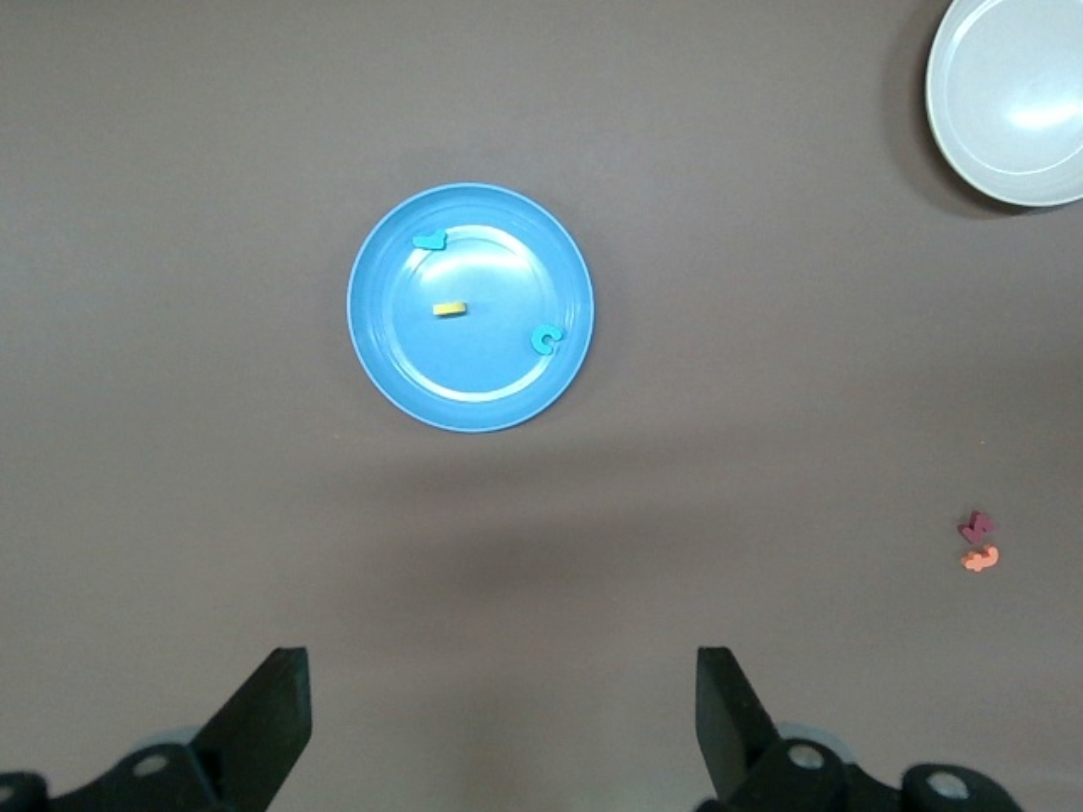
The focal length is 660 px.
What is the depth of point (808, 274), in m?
0.552
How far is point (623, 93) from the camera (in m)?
0.524
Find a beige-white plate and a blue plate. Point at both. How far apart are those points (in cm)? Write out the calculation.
Beige-white plate: pixel (1016, 95), depth ≈ 53.0 cm
Blue plate: pixel (483, 383), depth ≈ 54.9 cm
Gap across the image ≈ 49.4 cm
Depth gap = 54.9 - 53.0 = 1.9 cm
Distance = √(gap across the image² + depth gap²) = √(49.4² + 1.9²) = 49.4 cm
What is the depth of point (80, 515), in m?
0.564
